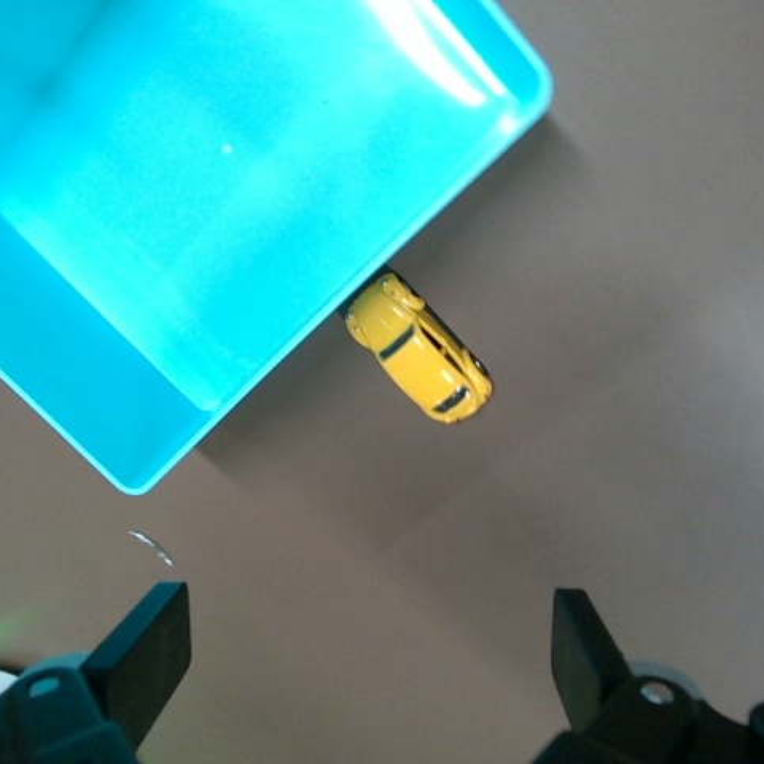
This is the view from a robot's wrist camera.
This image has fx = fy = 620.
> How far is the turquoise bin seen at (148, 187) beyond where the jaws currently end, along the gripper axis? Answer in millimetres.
251 millimetres.
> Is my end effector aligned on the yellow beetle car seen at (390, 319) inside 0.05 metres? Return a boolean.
False
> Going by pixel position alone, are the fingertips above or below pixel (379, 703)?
Above.
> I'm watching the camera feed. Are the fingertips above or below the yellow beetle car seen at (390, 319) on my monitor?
Below.
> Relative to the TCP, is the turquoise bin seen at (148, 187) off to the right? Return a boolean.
False
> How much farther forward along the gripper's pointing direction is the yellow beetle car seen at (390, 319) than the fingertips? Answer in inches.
9.0 inches.
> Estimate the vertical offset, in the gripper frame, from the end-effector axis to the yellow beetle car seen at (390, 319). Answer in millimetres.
86 millimetres up.
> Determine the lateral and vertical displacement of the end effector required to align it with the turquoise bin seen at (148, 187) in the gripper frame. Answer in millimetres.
161 millimetres left, then 172 millimetres up.
